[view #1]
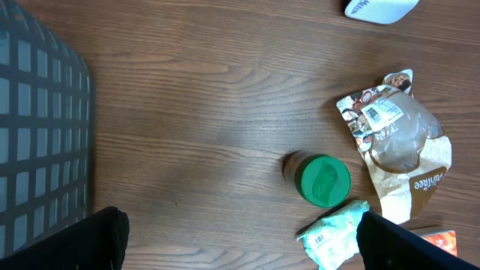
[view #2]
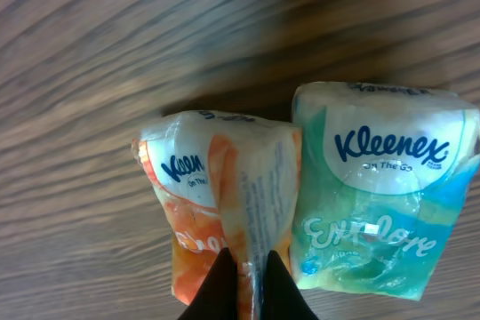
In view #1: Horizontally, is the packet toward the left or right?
Right
